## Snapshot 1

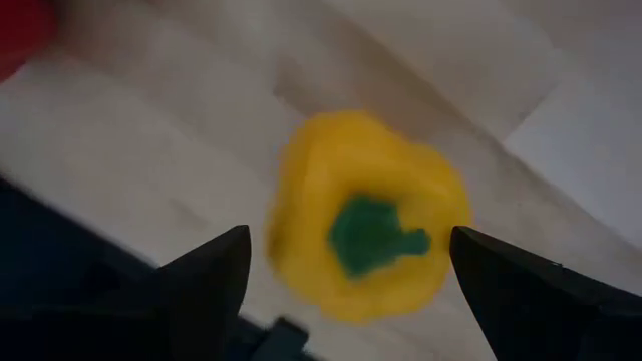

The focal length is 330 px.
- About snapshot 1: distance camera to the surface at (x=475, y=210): 18.3 centimeters.
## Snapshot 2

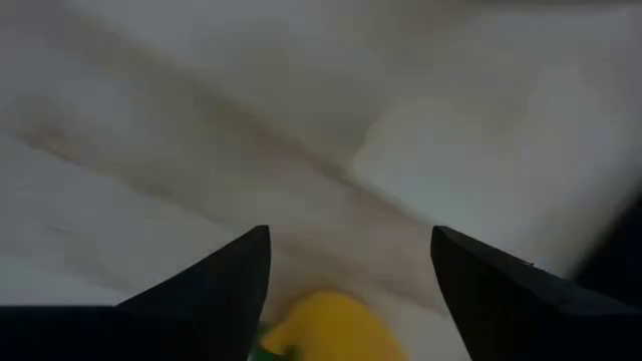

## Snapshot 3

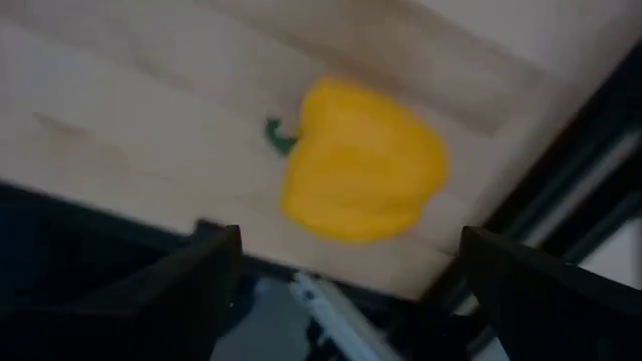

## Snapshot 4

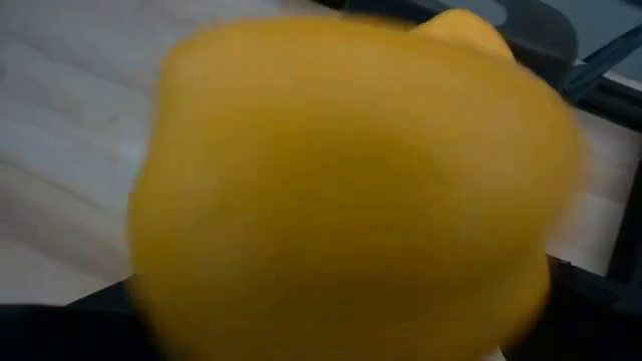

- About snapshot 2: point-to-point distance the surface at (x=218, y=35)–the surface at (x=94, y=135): 6.1 centimeters.
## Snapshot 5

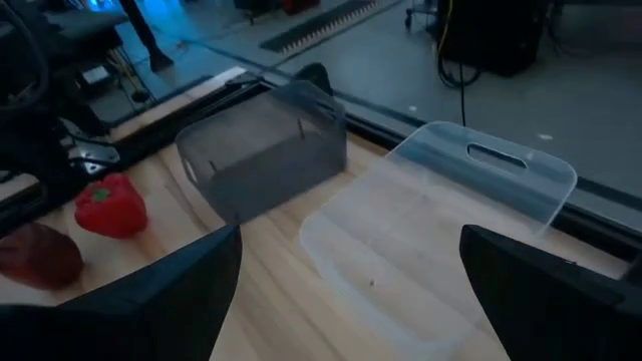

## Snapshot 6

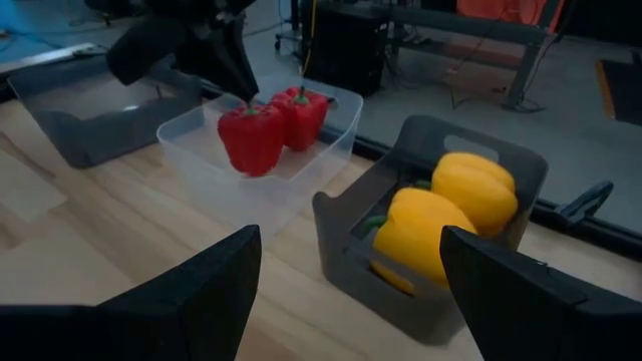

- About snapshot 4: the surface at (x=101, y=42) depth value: 26.9 centimeters.
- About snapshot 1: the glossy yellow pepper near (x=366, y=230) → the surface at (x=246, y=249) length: 4.7 centimeters.
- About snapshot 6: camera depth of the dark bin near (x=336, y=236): 23.5 centimeters.
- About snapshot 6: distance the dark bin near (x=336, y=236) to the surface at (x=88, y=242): 24.5 centimeters.
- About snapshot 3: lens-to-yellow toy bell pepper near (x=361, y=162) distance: 15.3 centimeters.
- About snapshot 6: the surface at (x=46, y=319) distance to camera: 3.5 centimeters.
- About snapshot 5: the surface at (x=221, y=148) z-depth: 47.0 centimeters.
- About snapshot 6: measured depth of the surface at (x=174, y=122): 33.2 centimeters.
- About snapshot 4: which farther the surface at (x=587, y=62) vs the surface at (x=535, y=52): The surface at (x=587, y=62).
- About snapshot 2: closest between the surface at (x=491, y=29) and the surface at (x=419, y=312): The surface at (x=491, y=29).
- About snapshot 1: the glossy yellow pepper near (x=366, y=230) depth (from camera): 12.5 centimeters.
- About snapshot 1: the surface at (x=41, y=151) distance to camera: 20.1 centimeters.
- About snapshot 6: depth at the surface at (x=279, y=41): 337.0 centimeters.
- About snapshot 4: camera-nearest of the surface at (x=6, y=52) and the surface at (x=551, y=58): The surface at (x=551, y=58).
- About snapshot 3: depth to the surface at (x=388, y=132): 14.9 centimeters.
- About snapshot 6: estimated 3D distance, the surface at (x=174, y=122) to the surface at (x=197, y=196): 8.0 centimeters.
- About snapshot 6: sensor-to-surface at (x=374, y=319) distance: 26.0 centimeters.
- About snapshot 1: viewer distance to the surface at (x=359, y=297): 13.1 centimeters.
